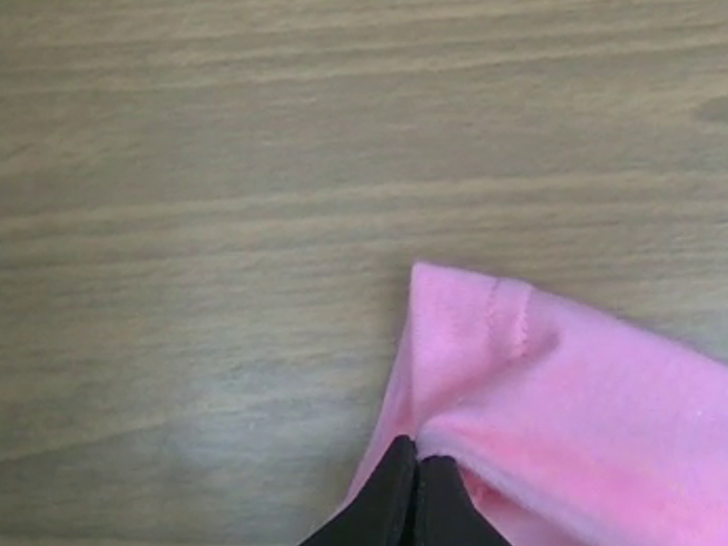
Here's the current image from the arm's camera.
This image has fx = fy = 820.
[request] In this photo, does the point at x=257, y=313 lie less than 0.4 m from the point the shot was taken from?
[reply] Yes.
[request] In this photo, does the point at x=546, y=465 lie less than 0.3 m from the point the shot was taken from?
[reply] Yes.
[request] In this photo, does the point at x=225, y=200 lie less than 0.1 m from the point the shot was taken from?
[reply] No.
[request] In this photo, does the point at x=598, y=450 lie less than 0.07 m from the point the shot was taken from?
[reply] No.
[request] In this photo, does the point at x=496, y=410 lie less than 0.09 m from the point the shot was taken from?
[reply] No.
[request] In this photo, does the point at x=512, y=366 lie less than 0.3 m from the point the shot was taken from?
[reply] Yes.
